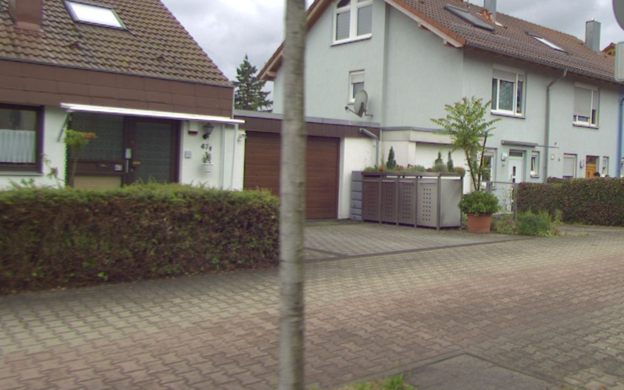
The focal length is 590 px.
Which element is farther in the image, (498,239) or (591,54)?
(591,54)

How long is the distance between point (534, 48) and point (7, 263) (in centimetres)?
1861

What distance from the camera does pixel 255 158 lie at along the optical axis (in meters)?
14.6

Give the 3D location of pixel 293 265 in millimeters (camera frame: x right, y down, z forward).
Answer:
(-219, 874, 7776)

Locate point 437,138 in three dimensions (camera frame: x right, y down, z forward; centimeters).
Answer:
(356, -153, 1643)

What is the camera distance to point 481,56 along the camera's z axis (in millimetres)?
18650

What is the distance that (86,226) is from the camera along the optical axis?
6597 mm

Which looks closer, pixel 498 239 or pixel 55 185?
pixel 55 185

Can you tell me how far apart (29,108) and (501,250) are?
8952mm

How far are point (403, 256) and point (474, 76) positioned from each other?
11543mm

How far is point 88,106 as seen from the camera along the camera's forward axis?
11277 mm

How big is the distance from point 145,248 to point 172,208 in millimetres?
523

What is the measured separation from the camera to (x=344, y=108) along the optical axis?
75.2 ft

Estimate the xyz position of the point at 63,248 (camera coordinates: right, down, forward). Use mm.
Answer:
(-2573, 528, 6516)

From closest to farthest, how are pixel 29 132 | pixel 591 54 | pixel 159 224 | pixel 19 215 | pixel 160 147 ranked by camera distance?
pixel 19 215 < pixel 159 224 < pixel 29 132 < pixel 160 147 < pixel 591 54

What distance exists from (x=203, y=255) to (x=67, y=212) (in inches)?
62.6

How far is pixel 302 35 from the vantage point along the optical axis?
2488mm

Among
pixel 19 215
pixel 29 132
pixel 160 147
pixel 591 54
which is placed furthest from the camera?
pixel 591 54

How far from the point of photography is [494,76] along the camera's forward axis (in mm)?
19597

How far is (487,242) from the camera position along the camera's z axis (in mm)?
9995

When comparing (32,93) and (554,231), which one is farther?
(554,231)

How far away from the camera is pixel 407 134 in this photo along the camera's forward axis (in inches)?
626

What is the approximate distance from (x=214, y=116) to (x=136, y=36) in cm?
291
